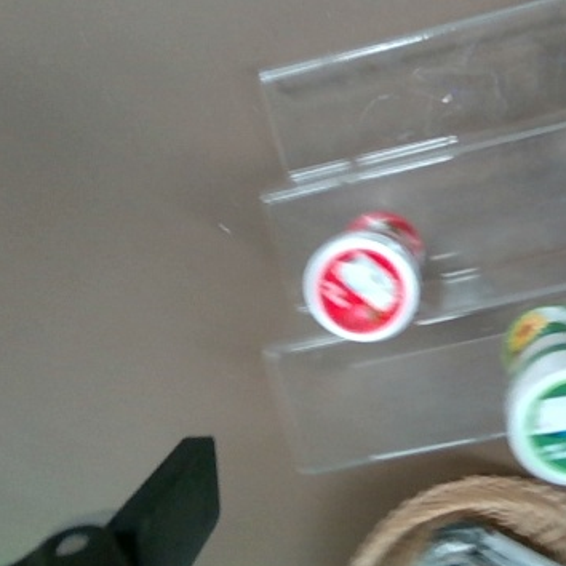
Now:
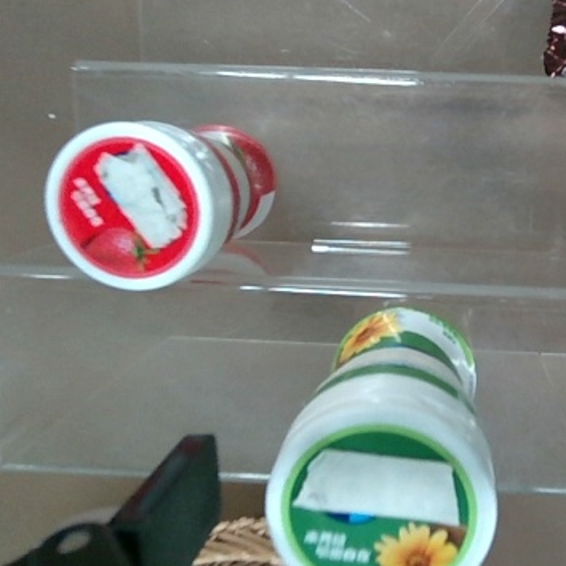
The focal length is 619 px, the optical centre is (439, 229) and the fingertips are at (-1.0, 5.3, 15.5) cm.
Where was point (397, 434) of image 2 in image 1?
out of view
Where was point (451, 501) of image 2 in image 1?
out of view
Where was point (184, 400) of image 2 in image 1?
[414, 401]
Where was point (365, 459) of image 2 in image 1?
[562, 400]
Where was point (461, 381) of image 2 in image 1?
out of view
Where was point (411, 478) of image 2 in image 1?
out of view
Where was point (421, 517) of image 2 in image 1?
out of view
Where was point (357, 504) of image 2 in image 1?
[565, 425]
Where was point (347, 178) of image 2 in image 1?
[468, 225]
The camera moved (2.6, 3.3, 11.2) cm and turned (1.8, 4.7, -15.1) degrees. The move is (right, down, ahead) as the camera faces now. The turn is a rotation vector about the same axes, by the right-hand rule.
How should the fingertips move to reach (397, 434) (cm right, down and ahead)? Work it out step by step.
In image 1: out of view, so can't triangulate
Depth by eye ≈ 14.3 cm
Right of the camera = (x − centre x) × depth ÷ focal length = (397 − 439) × 14.3 ÷ 619 = -1.0 cm
Down from the camera = (y − centre y) × depth ÷ focal length = (434 − 229) × 14.3 ÷ 619 = 4.7 cm
Offset = (right, down, depth) − fingertips = (-1.0, 4.7, 14.3) − (-1.0, 5.3, 15.5) = (0.0, -0.6, -1.2) cm
Between the fingers? yes
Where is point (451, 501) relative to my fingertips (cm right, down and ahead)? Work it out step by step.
In image 1: out of view, so can't triangulate
Depth by eye ≈ 14.2 cm
Right of the camera = (x − centre x) × depth ÷ focal length = (451 − 439) × 14.2 ÷ 619 = 0.3 cm
Down from the camera = (y − centre y) × depth ÷ focal length = (501 − 229) × 14.2 ÷ 619 = 6.2 cm
Offset = (right, down, depth) − fingertips = (0.3, 6.2, 14.2) − (-1.0, 5.3, 15.5) = (1.3, 0.9, -1.3) cm
Between the fingers? yes
